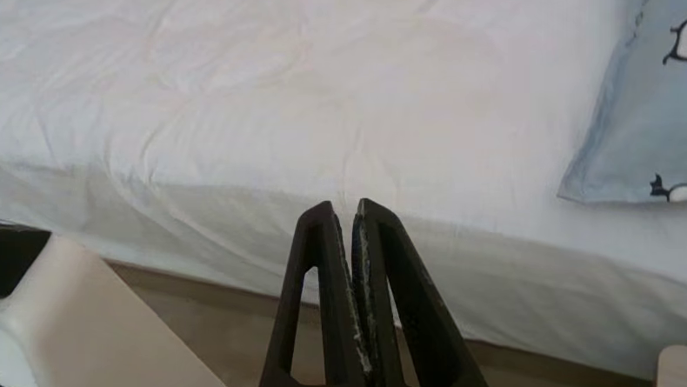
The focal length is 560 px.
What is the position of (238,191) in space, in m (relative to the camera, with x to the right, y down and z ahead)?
(-0.139, -0.002, 0.733)

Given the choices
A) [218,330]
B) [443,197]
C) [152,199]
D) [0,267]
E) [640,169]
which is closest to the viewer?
[0,267]

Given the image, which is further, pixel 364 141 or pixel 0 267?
pixel 364 141

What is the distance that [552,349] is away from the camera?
0.717m

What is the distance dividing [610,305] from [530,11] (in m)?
0.398

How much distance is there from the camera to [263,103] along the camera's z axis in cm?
78.3

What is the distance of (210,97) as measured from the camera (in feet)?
2.683

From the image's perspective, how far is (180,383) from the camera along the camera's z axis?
1.238 feet

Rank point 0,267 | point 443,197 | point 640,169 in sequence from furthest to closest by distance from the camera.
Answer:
point 443,197 > point 640,169 > point 0,267

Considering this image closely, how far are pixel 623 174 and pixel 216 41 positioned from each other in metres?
0.636

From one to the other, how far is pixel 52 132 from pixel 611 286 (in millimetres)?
809

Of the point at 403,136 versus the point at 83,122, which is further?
the point at 83,122

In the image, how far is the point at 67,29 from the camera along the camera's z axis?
1.042 meters

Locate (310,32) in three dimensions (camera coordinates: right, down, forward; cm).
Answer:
(-5.1, -23.9, 85.9)

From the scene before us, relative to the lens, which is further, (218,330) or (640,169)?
(218,330)

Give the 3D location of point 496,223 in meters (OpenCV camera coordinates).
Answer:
(0.162, 0.033, 0.610)

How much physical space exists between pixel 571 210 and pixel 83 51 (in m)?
0.836

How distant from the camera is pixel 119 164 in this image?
2.643 feet

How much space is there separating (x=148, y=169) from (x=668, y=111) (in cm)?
62.6

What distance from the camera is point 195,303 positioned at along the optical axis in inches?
49.87

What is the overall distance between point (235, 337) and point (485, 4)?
823 mm

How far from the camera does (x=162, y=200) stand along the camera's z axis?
0.797 metres

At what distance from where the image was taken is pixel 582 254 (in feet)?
1.892
